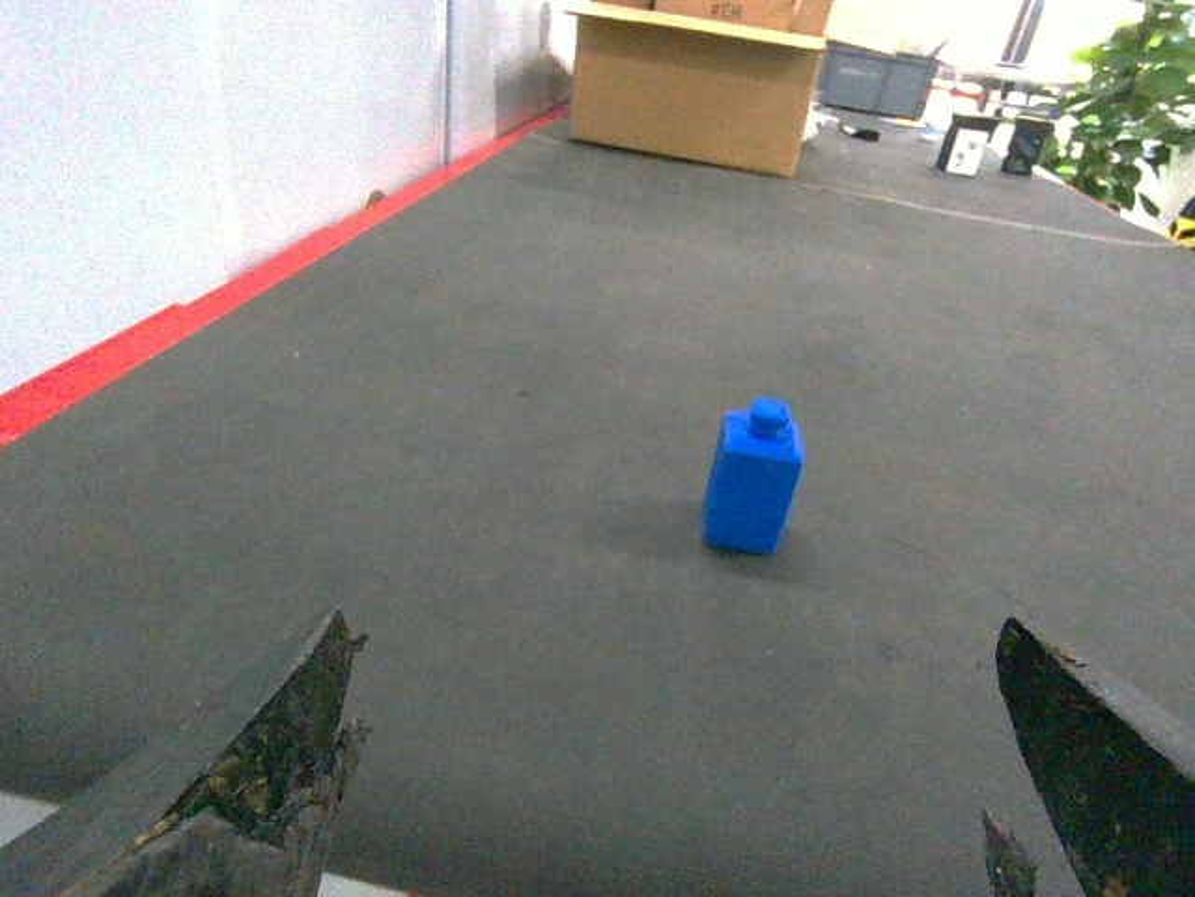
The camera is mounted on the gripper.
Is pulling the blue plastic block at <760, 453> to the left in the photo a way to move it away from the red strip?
No.
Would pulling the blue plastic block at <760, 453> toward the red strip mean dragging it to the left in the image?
Yes.
